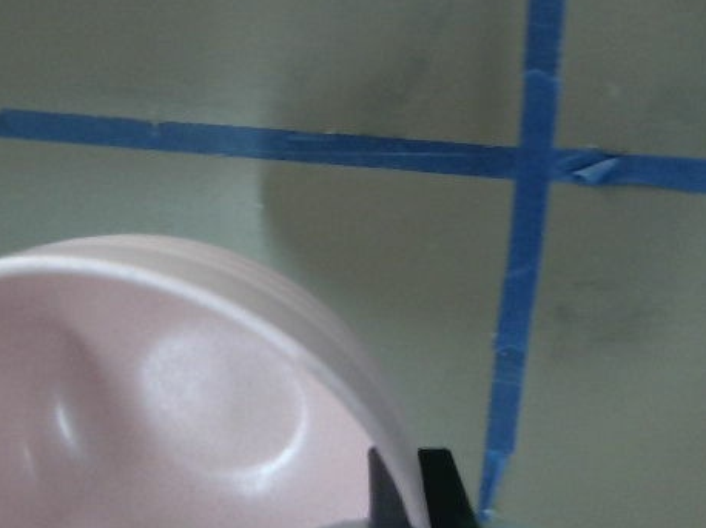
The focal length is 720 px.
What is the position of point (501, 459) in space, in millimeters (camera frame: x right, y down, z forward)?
(50, 66, 243)

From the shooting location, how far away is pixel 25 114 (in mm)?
230

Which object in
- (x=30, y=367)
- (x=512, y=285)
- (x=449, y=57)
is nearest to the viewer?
(x=30, y=367)

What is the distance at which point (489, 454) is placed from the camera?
9.57 inches

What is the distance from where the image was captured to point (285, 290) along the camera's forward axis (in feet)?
0.51

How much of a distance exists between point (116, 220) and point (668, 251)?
17.3 centimetres

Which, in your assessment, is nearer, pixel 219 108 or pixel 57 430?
pixel 57 430

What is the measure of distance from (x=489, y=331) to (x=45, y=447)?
131 mm

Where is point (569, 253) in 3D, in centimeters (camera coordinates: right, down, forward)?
(6.4, -0.3, 21.3)

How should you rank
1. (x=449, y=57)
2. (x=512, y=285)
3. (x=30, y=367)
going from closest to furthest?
1. (x=30, y=367)
2. (x=449, y=57)
3. (x=512, y=285)

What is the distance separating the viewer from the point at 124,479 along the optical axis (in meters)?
0.19

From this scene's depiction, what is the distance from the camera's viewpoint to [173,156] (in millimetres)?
226

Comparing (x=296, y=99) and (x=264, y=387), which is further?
(x=296, y=99)

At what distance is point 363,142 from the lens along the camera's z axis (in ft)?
0.70

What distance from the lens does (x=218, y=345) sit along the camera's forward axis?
18.9 centimetres

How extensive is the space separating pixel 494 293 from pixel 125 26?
138mm

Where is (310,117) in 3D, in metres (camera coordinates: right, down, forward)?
(-0.013, -0.044, 0.213)

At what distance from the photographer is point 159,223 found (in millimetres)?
236

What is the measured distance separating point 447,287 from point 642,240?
0.192ft

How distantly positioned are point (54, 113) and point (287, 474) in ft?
0.45

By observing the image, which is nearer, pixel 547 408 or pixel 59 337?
pixel 59 337

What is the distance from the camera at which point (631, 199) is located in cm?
20.4

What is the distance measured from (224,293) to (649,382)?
14.7 cm
